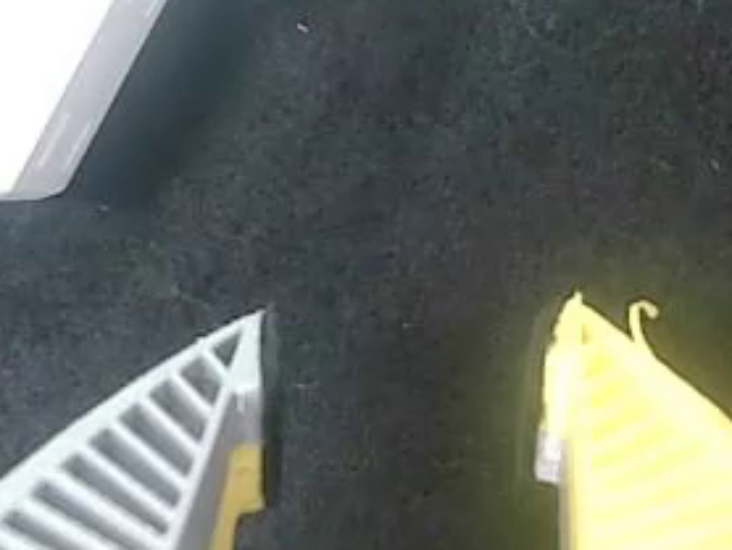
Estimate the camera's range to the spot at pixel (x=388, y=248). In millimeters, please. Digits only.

158

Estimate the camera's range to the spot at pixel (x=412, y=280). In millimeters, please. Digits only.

158

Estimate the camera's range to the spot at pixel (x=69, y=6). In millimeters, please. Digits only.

130

